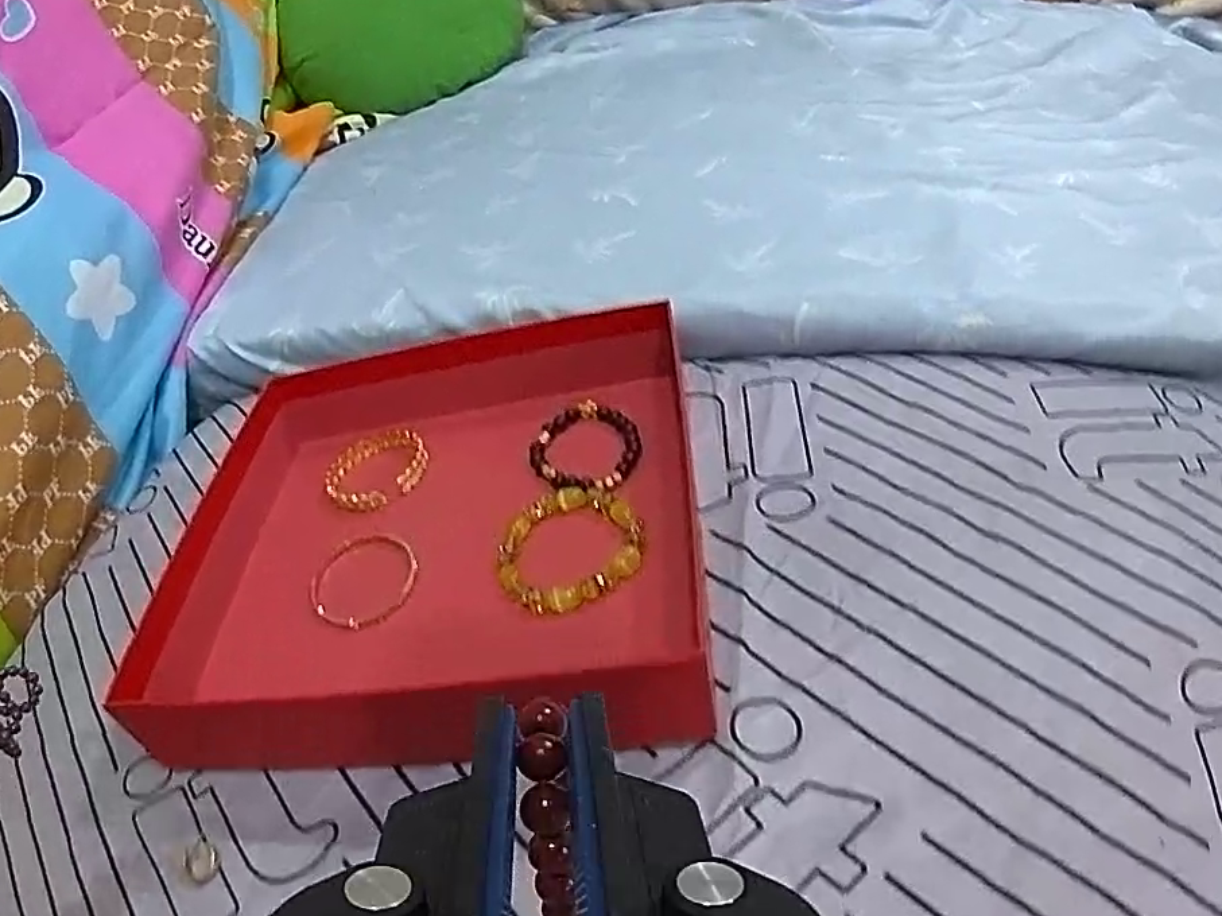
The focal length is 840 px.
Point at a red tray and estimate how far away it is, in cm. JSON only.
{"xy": [228, 674], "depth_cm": 36.9}
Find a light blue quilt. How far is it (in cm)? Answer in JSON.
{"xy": [902, 170], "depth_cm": 51.8}
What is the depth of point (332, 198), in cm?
73.7
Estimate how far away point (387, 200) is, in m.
0.695
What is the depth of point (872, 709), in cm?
27.4
